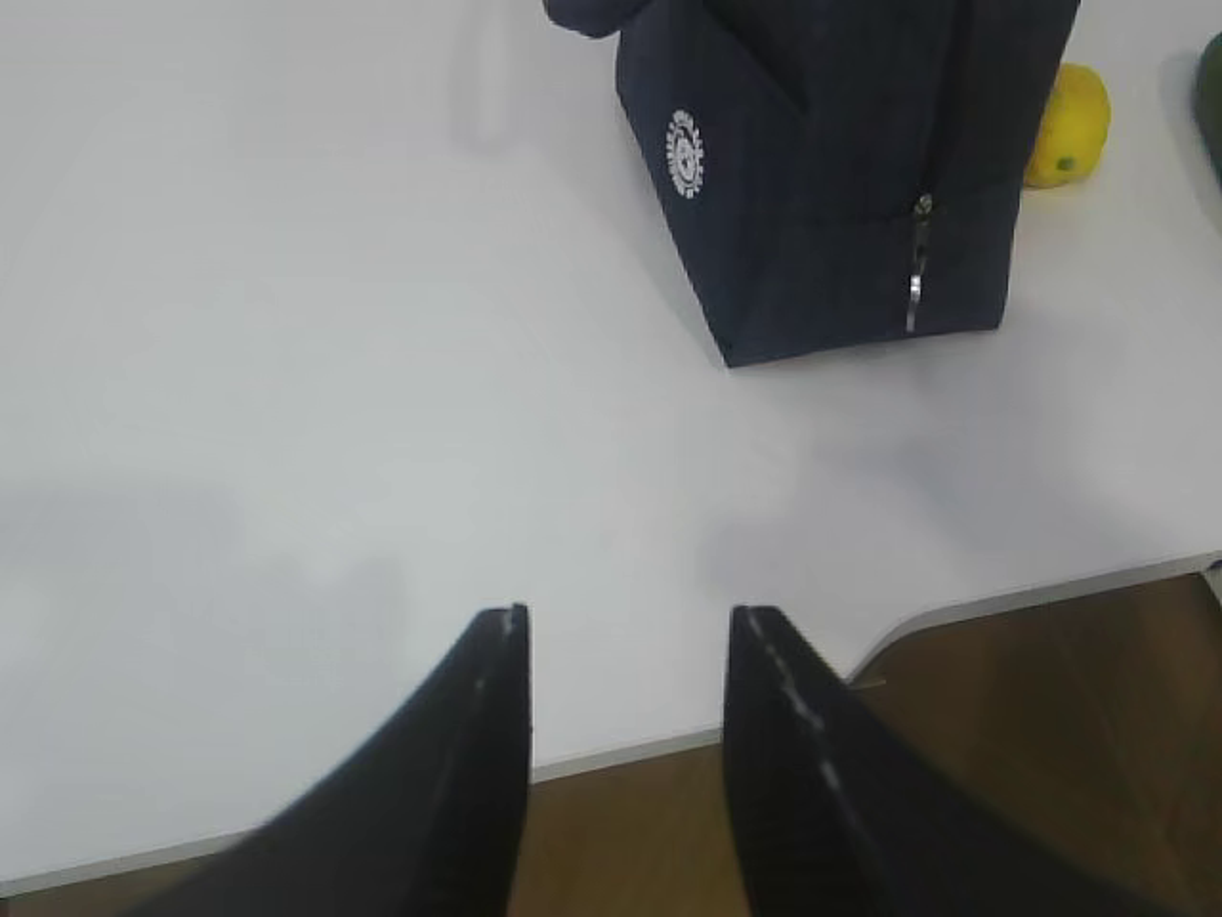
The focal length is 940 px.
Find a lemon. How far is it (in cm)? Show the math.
Position in the image: (1068, 128)
Edge pixels: (1057, 185), (1093, 68)
Apparent span = √((1093 - 1057)² + (185 - 68)²) = 122 px
True span ≈ 6.0 cm
Distance from the camera = focal length × true span / apparent span = 940 × 6.0 / 122 = 46.2 cm
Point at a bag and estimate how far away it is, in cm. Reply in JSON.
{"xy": [841, 155], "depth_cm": 32.1}
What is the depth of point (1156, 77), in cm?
52.1
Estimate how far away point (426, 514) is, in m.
0.39
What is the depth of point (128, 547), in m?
0.38
